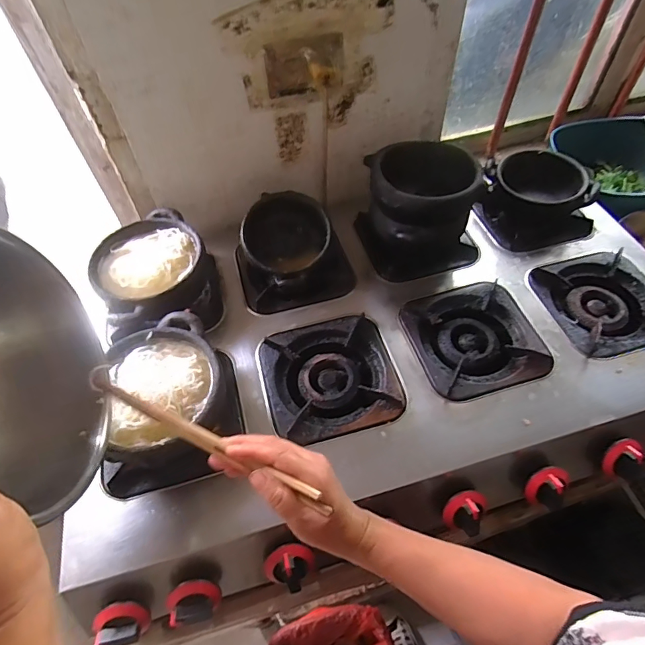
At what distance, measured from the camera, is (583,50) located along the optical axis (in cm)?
86.7

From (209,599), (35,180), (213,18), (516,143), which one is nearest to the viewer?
(209,599)

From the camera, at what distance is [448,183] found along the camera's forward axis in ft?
2.220

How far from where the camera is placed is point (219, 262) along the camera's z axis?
0.756m

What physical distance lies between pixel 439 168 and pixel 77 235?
232.1cm

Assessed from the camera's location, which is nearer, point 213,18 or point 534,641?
point 534,641

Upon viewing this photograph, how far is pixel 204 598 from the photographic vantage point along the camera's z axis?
480 millimetres

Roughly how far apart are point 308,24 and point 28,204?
2.185 meters

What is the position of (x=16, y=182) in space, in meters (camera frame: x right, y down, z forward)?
(-1.514, -0.694, 2.145)

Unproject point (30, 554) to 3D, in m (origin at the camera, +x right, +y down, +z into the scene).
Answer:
(-0.189, 0.150, 0.278)

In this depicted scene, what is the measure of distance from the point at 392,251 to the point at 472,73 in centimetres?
45.7

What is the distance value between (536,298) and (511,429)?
0.774 feet

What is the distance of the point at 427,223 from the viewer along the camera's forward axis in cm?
64.9

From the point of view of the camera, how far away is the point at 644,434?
563 mm

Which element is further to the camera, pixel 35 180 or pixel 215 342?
pixel 35 180

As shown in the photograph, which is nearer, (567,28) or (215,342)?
(215,342)

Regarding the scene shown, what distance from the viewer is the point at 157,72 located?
600 millimetres

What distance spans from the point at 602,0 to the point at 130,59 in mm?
843

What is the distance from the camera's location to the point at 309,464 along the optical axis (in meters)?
0.372

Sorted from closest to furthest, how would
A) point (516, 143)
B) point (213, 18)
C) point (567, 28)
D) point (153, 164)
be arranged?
point (213, 18) < point (153, 164) < point (567, 28) < point (516, 143)

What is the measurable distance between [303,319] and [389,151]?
0.302 metres

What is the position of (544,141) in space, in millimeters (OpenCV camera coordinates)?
(522, -423, 1004)

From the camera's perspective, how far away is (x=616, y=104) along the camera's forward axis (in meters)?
1.013
